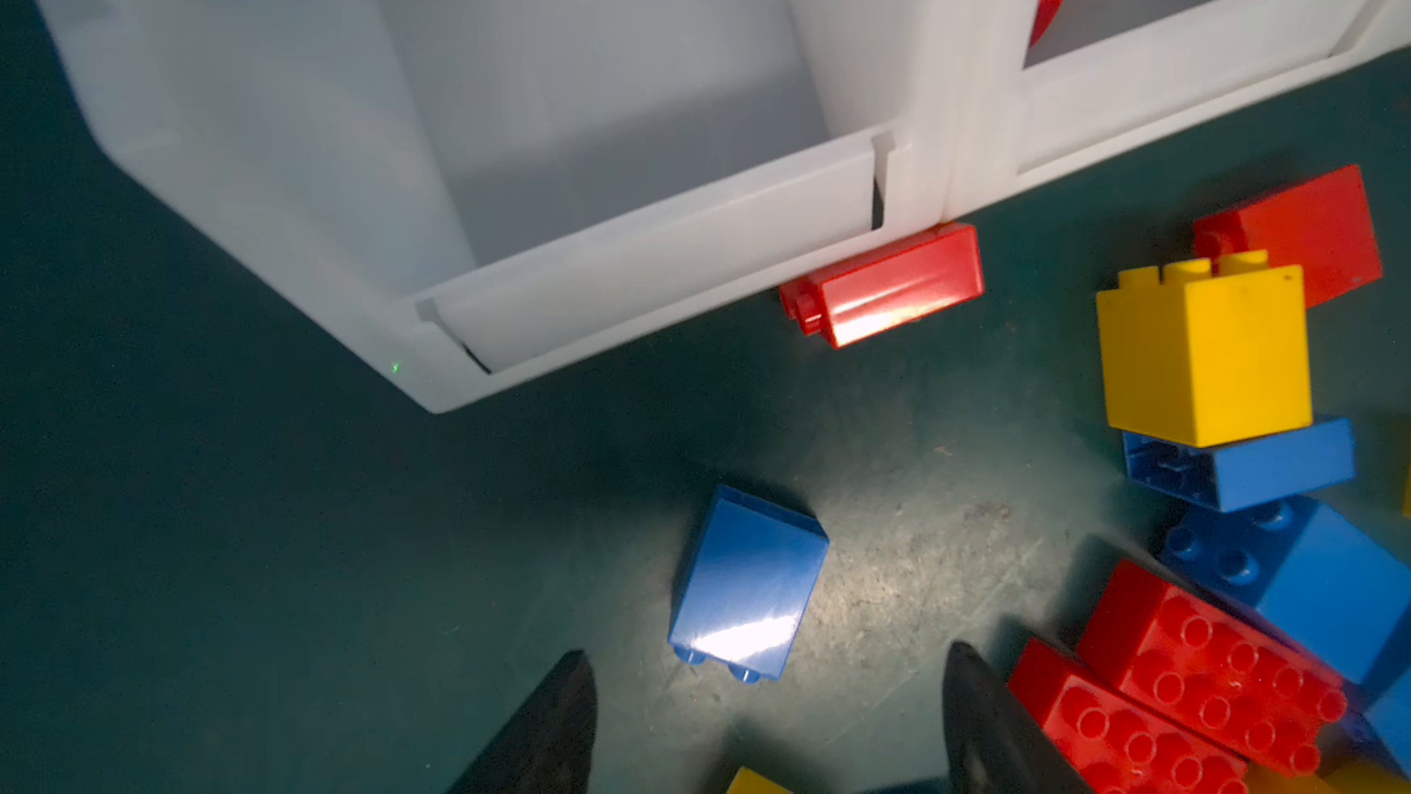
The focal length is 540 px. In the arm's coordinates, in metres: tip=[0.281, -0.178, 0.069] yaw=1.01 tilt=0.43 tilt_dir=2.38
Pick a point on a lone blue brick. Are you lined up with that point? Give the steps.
Lone blue brick: at (748, 580)
Where the gripper would land: (745, 547)
Error right in the image ≈ 0.001 m
Error up in the image ≈ -0.008 m
Image right, in the arm's axes = (cos(yaw), sin(yaw)) = (cos(1.01), sin(1.01)) = (0.532, 0.847)
Image up, in the arm's axes = (-sin(yaw), cos(yaw)) = (-0.847, 0.532)
Move = error right × image right + error up × image up = 0.001 × (0.532, 0.847) + (-0.008) × (-0.847, 0.532) = (0.007, -0.003) m
Goal = tip + move = (0.281, -0.178) + (0.007, -0.003) = (0.288, -0.181) m
Length of the move = √(0.007² + (-0.003)²) = 0.008 m
Lined up (within 0.02 m)? 0.008 < 0.02, so yes
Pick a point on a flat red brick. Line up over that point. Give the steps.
Flat red brick: at (890, 283)
Where the gripper would land: (745, 547)
Error right in the image ≈ 0.033 m
Error up in the image ≈ 0.063 m
Image right, in the arm's axes = (cos(yaw), sin(yaw)) = (cos(1.01), sin(1.01)) = (0.532, 0.847)
Image up, in the arm's axes = (-sin(yaw), cos(yaw)) = (-0.847, 0.532)
Move = error right × image right + error up × image up = 0.033 × (0.532, 0.847) + 0.063 × (-0.847, 0.532) = (-0.036, 0.061) m
Goal = tip + move = (0.281, -0.178) + (-0.036, 0.061) = (0.245, -0.117) m
Length of the move = √((-0.036)² + 0.061²) = 0.071 m
Lined up before moving (within 0.02 m)? 0.071 ≥ 0.02, so no
